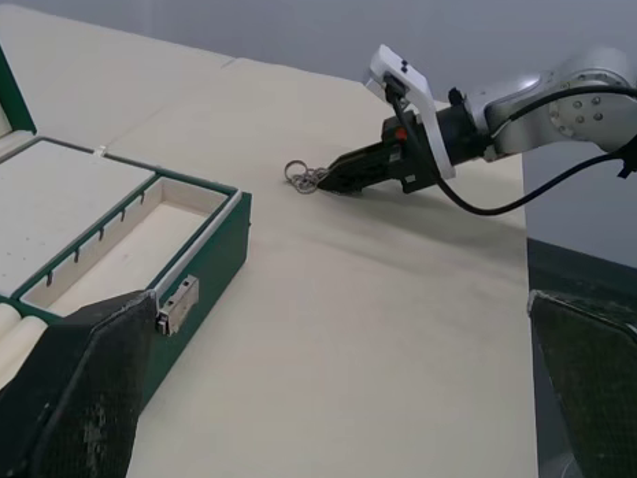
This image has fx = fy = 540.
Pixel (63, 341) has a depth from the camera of 70 mm.
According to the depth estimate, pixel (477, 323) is 370 mm from the camera.
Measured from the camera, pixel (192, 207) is 366 mm away.
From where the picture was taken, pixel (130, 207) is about 342 mm away.
